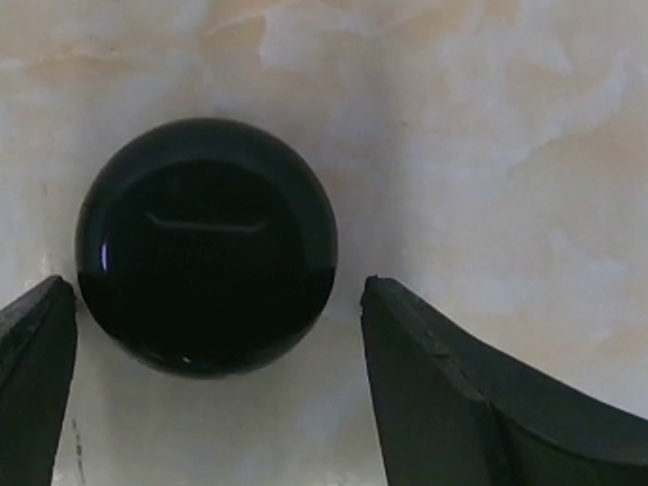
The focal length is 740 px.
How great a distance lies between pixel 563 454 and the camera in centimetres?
6.7

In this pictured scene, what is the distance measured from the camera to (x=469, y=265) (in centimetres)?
15.9

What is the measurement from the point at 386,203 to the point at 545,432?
3.21 inches

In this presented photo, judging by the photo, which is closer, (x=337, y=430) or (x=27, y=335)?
(x=27, y=335)

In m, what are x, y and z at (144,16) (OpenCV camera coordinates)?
(-0.036, -0.046, 0.143)

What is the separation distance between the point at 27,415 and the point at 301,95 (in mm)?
79

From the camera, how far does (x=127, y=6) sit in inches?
5.62

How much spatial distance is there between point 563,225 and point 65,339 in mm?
104

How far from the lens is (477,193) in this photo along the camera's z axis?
15.7 centimetres

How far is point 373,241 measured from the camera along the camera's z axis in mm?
155

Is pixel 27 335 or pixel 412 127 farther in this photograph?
pixel 412 127

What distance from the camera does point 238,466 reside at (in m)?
0.16

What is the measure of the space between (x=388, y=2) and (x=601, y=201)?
0.06 meters

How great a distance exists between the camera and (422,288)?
15.8cm

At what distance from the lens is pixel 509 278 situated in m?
0.16

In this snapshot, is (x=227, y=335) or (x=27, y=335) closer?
(x=27, y=335)

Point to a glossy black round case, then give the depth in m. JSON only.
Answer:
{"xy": [208, 244], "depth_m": 0.131}

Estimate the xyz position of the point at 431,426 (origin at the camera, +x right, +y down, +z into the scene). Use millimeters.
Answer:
(14, 24, 103)
